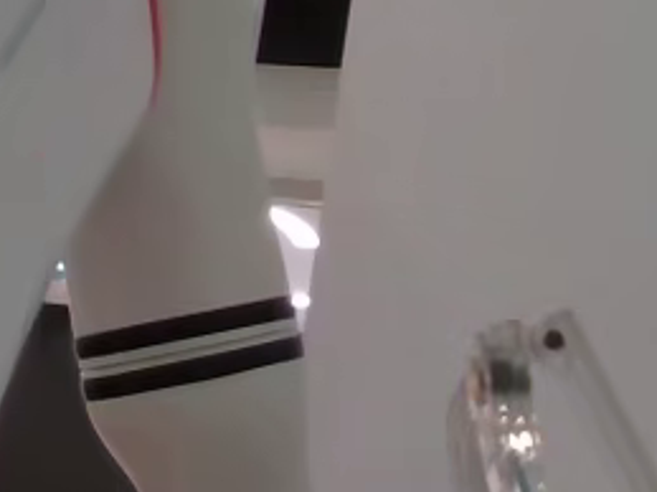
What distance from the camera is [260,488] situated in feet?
1.377

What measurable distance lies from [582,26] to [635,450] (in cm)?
18.7

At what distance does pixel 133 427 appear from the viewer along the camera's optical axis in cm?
41.4

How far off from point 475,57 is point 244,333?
0.329 metres

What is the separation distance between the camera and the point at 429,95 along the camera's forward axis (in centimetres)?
71.3

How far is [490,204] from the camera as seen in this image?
705 mm

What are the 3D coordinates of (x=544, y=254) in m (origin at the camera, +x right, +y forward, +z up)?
(0.096, 0.699, -0.004)

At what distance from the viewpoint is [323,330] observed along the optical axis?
0.724 m

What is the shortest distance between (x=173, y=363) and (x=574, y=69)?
13.48 inches

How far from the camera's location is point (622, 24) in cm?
68.9

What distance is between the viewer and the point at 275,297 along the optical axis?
41.4 cm

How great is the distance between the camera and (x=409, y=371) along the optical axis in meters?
0.714

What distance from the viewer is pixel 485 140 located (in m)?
0.706

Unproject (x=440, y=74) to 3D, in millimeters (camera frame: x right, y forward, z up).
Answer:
(52, 711, 79)

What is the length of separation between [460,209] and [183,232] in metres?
0.326

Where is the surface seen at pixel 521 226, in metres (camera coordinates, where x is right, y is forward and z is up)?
(0.087, 0.702, 0.009)
